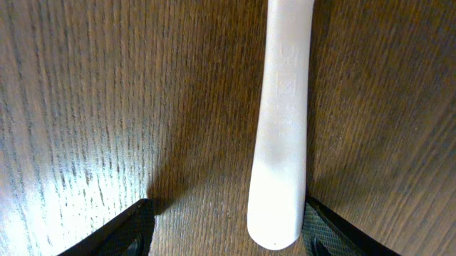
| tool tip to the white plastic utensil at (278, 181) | 2.6 cm |
